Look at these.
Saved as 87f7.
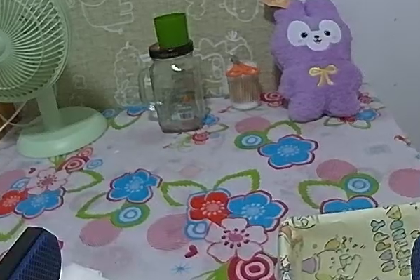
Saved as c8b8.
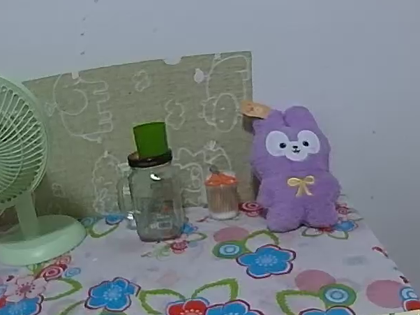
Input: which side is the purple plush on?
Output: right
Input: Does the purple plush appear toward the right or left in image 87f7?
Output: right
